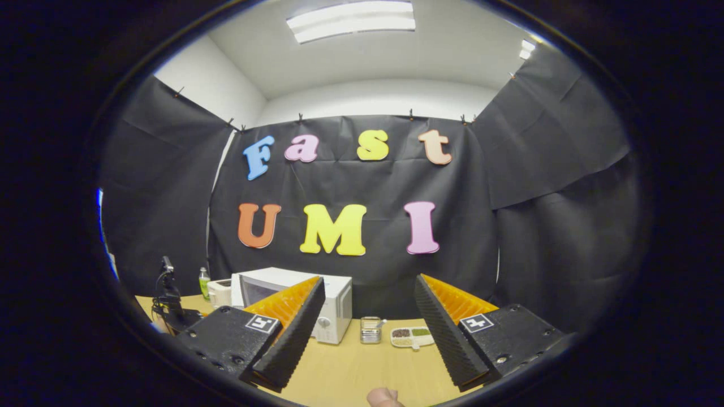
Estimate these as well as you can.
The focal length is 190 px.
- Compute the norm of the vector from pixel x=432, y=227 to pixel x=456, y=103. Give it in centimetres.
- About 145.7 centimetres, straight-line.
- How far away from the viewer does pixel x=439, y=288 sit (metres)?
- 0.128 metres from the camera.
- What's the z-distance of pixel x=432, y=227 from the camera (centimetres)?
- It's 90.9 centimetres away.
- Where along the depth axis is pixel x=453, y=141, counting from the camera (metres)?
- Roughly 1.024 metres.
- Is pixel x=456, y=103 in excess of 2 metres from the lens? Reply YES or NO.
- NO
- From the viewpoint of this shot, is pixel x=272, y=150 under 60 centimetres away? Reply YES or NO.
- NO
